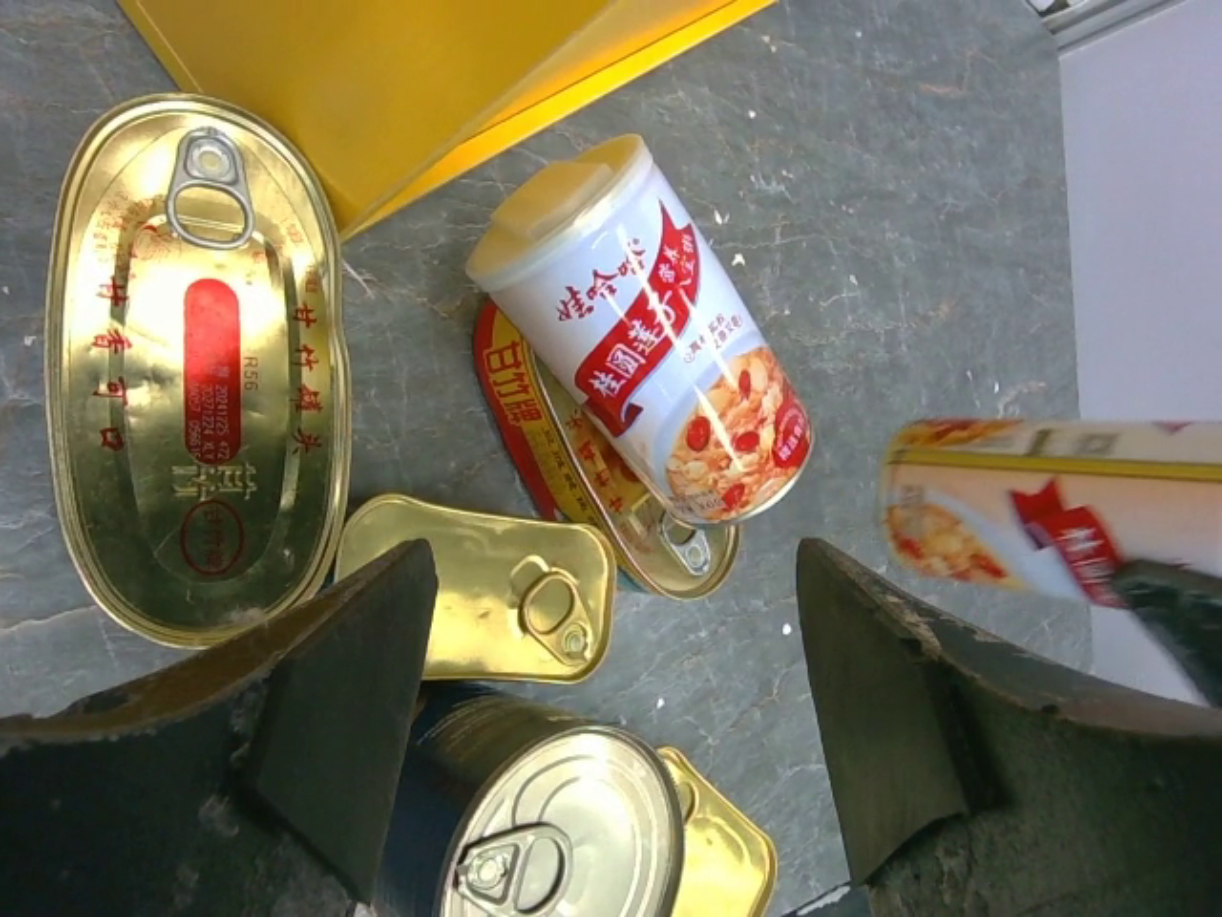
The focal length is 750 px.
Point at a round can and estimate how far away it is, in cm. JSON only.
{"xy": [596, 262], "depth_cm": 20.5}
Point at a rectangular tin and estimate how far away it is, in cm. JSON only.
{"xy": [575, 476], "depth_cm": 27.4}
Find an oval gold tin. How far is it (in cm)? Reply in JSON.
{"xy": [201, 411], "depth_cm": 19.8}
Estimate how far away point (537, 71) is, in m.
0.149
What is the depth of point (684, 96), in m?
0.387
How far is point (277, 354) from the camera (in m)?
0.211
